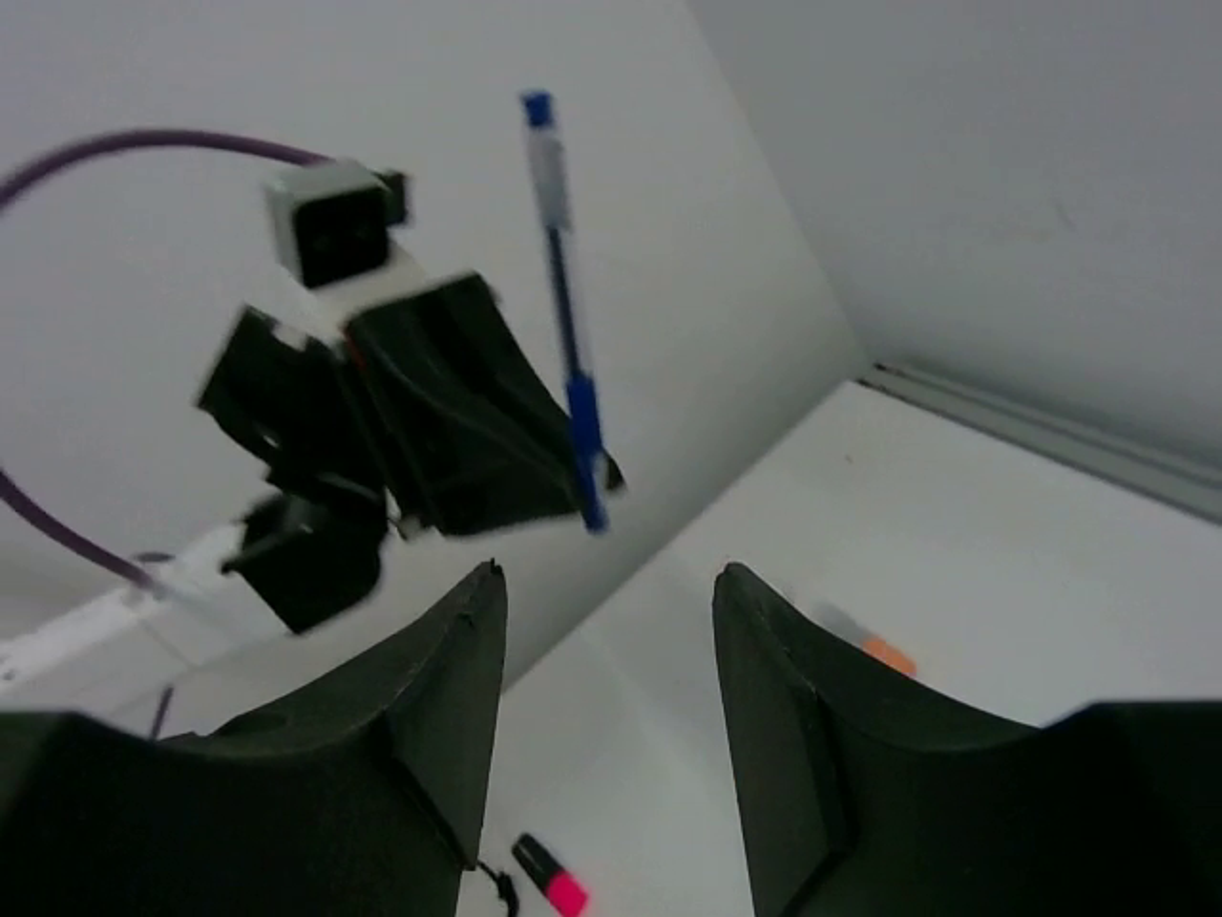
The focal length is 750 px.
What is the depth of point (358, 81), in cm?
68.9
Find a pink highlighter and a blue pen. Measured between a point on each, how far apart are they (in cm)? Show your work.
Pink highlighter: at (554, 879), depth ≈ 65.0 cm
Blue pen: at (545, 148), depth ≈ 19.3 cm
Difference across the image ≈ 44.3 cm
Depth difference = 65.0 − 19.3 = 45.7 cm
Distance = √(difference across the image² + depth difference²) = √(44.3² + 45.7²) = 63.6 cm
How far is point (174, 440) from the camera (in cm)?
71.9
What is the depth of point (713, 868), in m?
0.59
